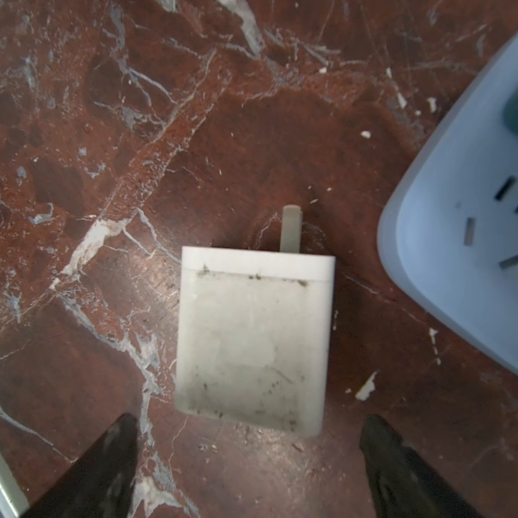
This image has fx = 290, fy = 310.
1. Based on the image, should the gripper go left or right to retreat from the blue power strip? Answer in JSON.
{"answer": "left"}
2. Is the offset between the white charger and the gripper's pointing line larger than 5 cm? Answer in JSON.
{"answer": false}
